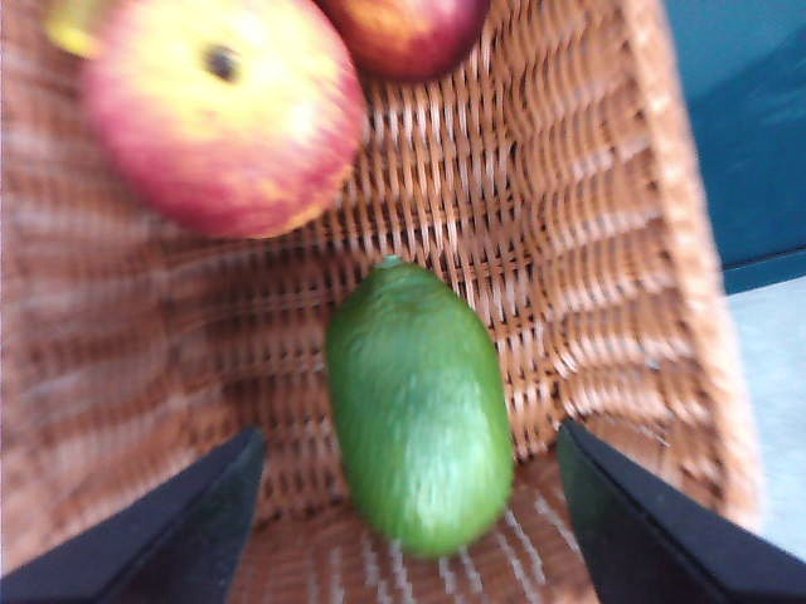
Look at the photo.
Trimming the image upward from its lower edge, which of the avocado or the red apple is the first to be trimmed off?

the avocado

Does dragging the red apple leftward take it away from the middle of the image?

yes

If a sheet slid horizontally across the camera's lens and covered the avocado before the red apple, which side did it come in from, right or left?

right

